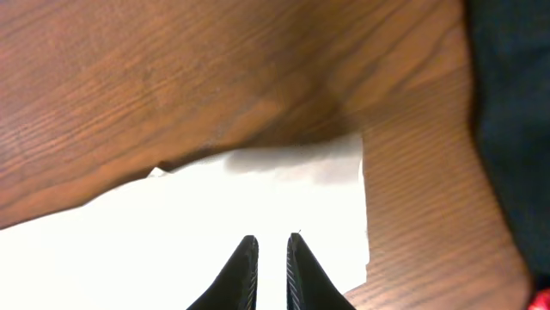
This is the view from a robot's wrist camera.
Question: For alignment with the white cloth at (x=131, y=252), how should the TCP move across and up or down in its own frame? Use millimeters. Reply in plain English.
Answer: Go 121 millimeters to the left and 103 millimeters down.

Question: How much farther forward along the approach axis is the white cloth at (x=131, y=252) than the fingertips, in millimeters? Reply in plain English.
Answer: It's 107 millimeters.

